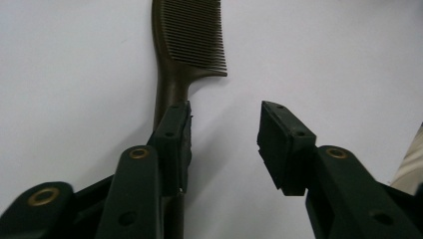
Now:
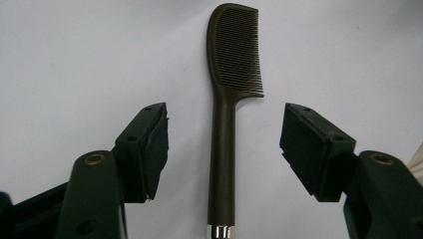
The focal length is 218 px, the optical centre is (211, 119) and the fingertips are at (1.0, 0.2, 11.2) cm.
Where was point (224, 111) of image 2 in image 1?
[172, 92]
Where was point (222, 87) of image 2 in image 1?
[171, 61]
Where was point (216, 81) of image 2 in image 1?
[163, 54]
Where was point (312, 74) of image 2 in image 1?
[288, 50]
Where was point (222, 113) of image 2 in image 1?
[169, 95]
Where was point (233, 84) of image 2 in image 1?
[187, 59]
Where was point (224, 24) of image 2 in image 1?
out of view
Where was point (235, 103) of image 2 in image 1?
[189, 82]
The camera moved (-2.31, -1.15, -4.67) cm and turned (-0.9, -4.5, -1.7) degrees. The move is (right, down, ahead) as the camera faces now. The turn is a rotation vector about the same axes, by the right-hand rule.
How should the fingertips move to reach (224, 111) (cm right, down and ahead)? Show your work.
In image 1: (172, 92)
Lens distortion: small
Corrected for the turn = (172, 92) rotated by (0.9, 4.5, 1.7) degrees = (190, 88)
Parallax in x = 190 − 224 = -34 px
Pixels from centre = 190 − 211 = -21 px
Depth = (focal length × move right − pixels from centre × move ahead) / parallax = (218 × (-2.31) − (-21) × (-4.67)) / (-34) = (-503.58 − 98.07) / (-34) = -601.65 / (-34) = 17.7 cm
Right of the camera = (x − centre x) × depth / focal length = (224 − 211) × 17.7 / 218 = 1.1 cm
Down from the camera = (y − centre y) × depth / focal length = (111 − 119) × 17.7 / 218 = -0.6 cm
From the fingertips = (right, down, depth) − fingertips = (1.1, -0.6, 17.7) − (1.0, 0.2, 11.2) = (0.1, -0.8, 6.5) cm
Between the fingers? no
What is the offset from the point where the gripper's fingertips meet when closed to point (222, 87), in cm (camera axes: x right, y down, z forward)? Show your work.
In image 1: (171, 61)
Lens distortion: small
Corrected for the turn = (171, 61) rotated by (0.9, 4.5, 1.7) degrees = (190, 57)
Parallax in x = 190 − 222 = -32 px
Pixels from centre = 190 − 211 = -21 px
Depth = (focal length × move right − pixels from centre × move ahead) / parallax = (218 × (-2.31) − (-21) × (-4.67)) / (-32) = (-503.58 − 98.07) / (-32) = -601.65 / (-32) = 18.8 cm
Right of the camera = (x − centre x) × depth / focal length = (222 − 211) × 18.8 / 218 = 0.9 cm
Down from the camera = (y − centre y) × depth / focal length = (87 − 119) × 18.8 / 218 = -2.8 cm
From the fingertips = (right, down, depth) − fingertips = (0.9, -2.8, 18.8) − (1.0, 0.2, 11.2) = (-0.1, -3.0, 7.6) cm
Between the fingers? no
